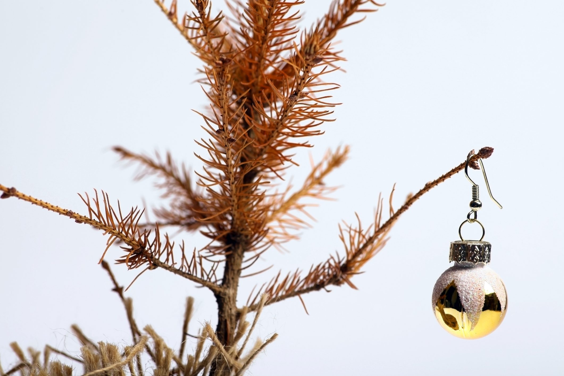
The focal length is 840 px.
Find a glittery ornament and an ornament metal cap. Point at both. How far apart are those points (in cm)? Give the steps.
Glittery ornament: at (470, 292), depth ≈ 21.5 cm
Ornament metal cap: at (470, 251), depth ≈ 21.9 cm
Gap in the image plane ≈ 1.0 cm
Depth gap = 21.9 − 21.5 = 0.4 cm
Total distance = √(gap in the image plane² + depth gap²) = √(1.0² + 0.4²) = 1.1 cm
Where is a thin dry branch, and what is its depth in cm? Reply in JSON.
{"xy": [354, 250], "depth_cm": 23.8}
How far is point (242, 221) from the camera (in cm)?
23.2
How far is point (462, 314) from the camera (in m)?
0.21
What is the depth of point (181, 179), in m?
0.28
